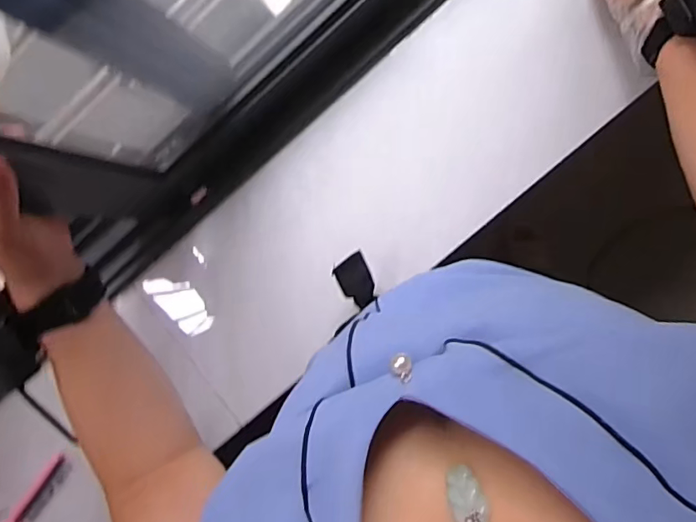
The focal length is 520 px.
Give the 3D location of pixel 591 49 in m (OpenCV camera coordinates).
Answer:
(0.223, -0.193, 0.463)

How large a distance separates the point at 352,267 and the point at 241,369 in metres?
0.18

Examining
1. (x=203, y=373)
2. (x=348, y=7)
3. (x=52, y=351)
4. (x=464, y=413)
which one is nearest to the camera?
(x=464, y=413)

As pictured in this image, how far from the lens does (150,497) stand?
0.39 m

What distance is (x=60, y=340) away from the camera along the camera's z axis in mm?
392

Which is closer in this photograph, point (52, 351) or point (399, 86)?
point (52, 351)

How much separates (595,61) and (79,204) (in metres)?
0.53

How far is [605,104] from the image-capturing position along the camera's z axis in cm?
46.0

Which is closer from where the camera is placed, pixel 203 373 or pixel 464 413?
pixel 464 413

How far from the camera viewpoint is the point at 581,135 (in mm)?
470

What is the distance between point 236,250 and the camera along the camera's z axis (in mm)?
543

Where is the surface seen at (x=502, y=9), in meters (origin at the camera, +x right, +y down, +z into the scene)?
(0.149, -0.242, 0.489)

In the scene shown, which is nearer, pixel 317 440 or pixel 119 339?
pixel 317 440

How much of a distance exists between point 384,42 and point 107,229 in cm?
34.0

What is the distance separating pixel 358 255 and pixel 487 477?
10.24 inches

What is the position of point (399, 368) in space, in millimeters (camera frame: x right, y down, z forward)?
(24, 49, 240)

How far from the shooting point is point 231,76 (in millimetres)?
469

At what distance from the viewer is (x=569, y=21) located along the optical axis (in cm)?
47.0

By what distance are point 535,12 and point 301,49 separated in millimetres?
224

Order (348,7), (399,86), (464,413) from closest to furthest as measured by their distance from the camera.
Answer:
(464,413)
(348,7)
(399,86)

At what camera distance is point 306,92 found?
19.91 inches

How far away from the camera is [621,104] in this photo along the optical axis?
455mm

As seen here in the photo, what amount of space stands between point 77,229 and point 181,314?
0.14 metres
